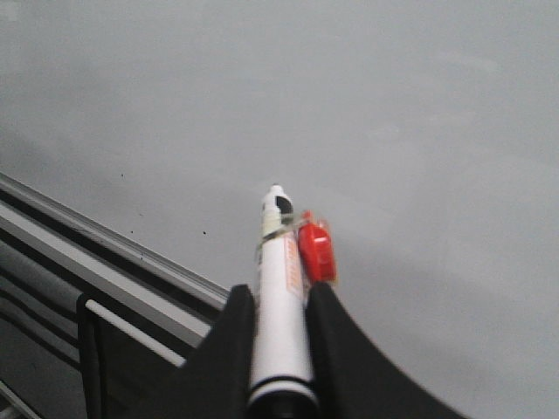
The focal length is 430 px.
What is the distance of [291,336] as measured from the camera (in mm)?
96

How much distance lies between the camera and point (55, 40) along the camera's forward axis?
350mm

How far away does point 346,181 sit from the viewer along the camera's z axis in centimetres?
25.3

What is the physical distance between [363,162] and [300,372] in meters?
0.172

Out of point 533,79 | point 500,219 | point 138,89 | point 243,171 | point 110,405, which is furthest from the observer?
point 110,405

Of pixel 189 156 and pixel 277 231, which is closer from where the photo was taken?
pixel 277 231

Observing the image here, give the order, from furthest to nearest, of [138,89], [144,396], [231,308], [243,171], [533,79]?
1. [144,396]
2. [138,89]
3. [243,171]
4. [533,79]
5. [231,308]

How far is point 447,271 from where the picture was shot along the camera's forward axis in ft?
0.784

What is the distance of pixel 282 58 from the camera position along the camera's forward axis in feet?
0.821

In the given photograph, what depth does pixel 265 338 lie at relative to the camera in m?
0.096

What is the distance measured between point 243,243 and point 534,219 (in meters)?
0.184

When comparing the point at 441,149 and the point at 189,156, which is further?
the point at 189,156

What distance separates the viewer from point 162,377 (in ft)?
1.437

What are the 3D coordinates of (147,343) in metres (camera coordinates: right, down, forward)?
(-0.133, 0.140, 0.421)

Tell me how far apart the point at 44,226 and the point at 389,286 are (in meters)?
0.386

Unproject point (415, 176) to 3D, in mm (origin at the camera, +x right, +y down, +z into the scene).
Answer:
(71, -13, 231)

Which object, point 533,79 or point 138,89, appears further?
point 138,89

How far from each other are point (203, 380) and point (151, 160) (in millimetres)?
284

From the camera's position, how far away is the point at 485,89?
0.663 ft

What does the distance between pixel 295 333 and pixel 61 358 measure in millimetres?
524

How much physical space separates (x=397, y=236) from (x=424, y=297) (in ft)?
0.130

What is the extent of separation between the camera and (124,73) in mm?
320

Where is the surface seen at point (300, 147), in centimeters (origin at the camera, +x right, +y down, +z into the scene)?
(1.1, -3.2, 26.2)
